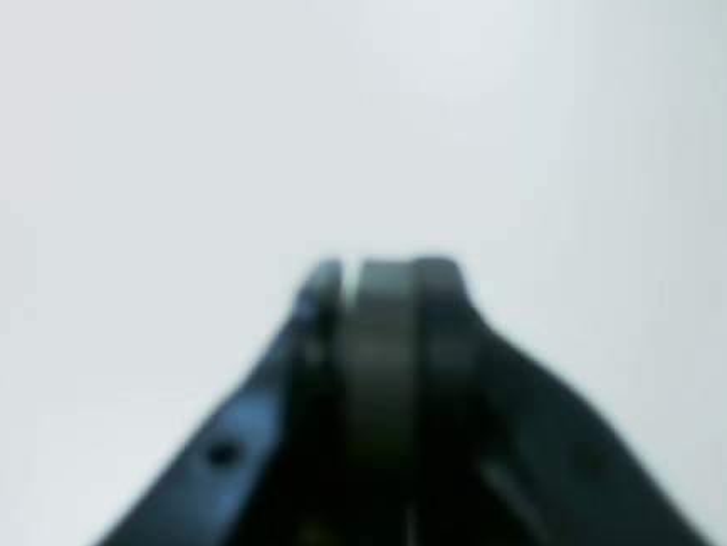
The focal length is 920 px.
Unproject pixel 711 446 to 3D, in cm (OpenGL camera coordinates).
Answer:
(7.3, -3.6, -18.7)

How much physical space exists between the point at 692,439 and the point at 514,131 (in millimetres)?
102

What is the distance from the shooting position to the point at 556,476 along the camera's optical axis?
78 millimetres

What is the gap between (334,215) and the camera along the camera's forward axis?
251 mm

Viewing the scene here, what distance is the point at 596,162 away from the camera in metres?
0.24

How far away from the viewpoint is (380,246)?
24.1 centimetres

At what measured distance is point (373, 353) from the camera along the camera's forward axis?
0.09m

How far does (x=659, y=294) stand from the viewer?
213 millimetres

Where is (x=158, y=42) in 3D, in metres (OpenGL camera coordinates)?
(-0.067, 0.075, -0.317)

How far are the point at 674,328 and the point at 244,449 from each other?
0.15 metres

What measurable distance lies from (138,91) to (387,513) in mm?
238

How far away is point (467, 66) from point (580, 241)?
7.3 cm

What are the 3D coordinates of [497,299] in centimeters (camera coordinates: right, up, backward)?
(3.3, -0.7, -22.4)

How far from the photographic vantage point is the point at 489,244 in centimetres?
23.4

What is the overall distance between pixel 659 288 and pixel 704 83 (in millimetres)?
67

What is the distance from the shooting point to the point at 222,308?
24.1 centimetres

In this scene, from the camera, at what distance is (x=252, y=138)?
278 millimetres
